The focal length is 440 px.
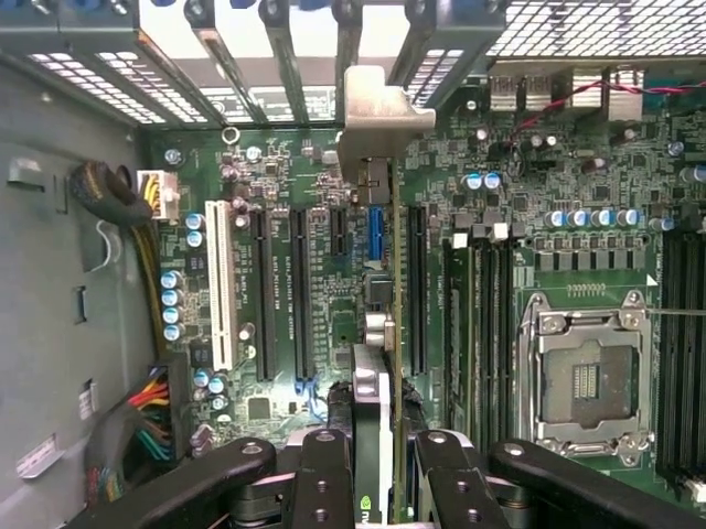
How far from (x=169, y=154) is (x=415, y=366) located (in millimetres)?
171

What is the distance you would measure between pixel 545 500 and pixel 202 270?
188 millimetres

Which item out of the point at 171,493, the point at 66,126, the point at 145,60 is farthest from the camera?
the point at 66,126

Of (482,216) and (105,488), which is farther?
(482,216)

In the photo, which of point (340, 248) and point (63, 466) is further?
point (340, 248)

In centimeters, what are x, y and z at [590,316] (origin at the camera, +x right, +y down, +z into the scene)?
(13.1, 2.6, 23.7)

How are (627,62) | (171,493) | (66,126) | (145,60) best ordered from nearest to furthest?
(171,493)
(145,60)
(66,126)
(627,62)

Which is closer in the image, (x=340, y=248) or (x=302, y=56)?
(x=302, y=56)

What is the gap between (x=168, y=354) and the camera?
0.745 ft

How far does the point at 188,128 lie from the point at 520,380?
0.222m

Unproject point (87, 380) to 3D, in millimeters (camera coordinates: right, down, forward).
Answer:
(-107, 45, 174)

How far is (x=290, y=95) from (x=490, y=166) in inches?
4.48

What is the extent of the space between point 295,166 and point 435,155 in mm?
74

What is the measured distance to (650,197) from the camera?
23.7cm

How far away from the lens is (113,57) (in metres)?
0.133

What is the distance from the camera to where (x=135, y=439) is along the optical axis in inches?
7.28

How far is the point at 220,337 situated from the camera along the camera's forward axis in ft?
0.721

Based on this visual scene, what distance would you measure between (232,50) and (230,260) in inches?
4.39

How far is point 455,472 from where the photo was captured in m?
0.090

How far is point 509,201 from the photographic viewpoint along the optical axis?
234mm

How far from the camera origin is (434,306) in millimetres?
235

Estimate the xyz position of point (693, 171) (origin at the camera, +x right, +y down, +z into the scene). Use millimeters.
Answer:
(186, -54, 234)

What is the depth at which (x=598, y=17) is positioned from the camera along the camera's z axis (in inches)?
6.21
